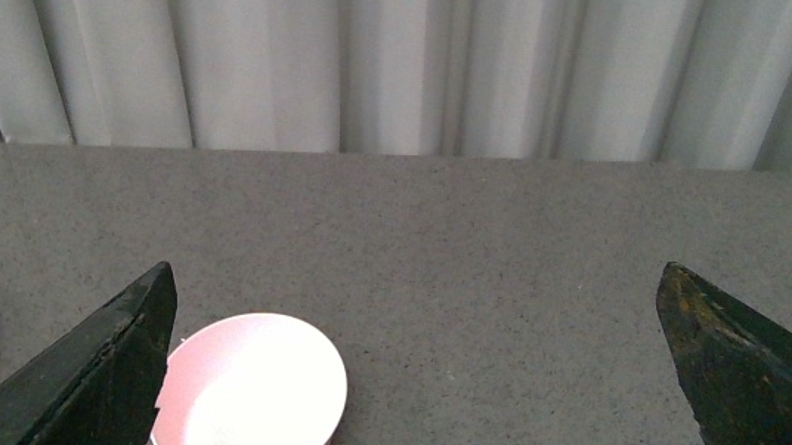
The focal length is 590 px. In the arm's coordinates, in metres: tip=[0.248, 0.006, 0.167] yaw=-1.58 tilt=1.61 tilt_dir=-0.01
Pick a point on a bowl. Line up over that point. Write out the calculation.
Bowl: pixel (253, 396)
Where the gripper would land: below the picture
Error right in the picture ≈ -0.086 m
Error up in the picture ≈ 0.202 m
Picture right, in the arm's axes = (cos(yaw), sin(yaw)) = (cos(-1.58), sin(-1.58)) = (-0.009, -1.000)
Picture up, in the arm's axes = (-sin(yaw), cos(yaw)) = (1.000, -0.009)
Move = error right × picture right + error up × picture up = -0.086 × (-0.009, -1.000) + 0.202 × (1.000, -0.009) = (0.203, 0.084) m
Target = tip + move = (0.248, 0.006) + (0.203, 0.084) = (0.451, 0.090) m
Distance to move = √(0.203² + 0.084²) = 0.220 m
Lined up already (within 0.02 m)? 0.220 ≥ 0.02, so no
